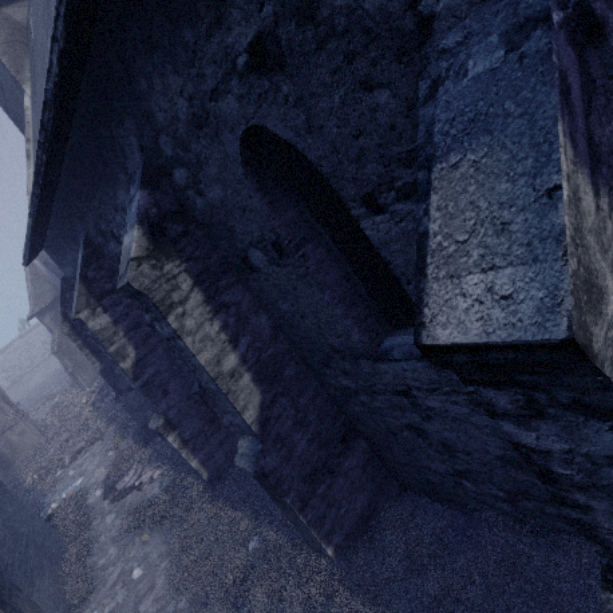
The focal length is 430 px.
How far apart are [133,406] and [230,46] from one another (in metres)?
12.7

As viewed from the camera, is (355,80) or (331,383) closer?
(355,80)

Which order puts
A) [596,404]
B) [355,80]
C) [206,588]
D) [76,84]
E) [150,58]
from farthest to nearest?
[206,588] → [76,84] → [150,58] → [355,80] → [596,404]

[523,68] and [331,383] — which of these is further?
[331,383]

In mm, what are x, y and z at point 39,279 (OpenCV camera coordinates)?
(-20526, -2128, 30912)

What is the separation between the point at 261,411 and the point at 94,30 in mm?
4694

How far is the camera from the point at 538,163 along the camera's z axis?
5.67 ft

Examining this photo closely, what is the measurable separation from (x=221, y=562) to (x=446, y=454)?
4.52 meters

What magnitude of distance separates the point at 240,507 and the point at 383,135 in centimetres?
751

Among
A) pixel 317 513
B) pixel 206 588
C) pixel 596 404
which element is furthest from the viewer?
pixel 206 588

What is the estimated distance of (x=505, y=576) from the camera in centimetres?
469

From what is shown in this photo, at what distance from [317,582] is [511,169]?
5.94 metres

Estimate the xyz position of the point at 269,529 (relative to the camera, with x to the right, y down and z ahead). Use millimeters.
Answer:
(-654, 3666, 7353)

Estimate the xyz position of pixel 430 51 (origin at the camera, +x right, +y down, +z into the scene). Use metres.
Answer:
(0.67, -1.41, 2.34)

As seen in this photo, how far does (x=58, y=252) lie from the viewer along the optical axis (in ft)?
36.3

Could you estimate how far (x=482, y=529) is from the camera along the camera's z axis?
5.37 metres

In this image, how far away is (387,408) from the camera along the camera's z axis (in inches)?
213

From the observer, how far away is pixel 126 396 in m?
13.4

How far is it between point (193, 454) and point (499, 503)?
6214 mm

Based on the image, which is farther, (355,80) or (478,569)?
(478,569)

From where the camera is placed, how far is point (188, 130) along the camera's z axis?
13.5ft

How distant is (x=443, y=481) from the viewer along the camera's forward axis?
574 cm

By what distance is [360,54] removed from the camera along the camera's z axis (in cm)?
260
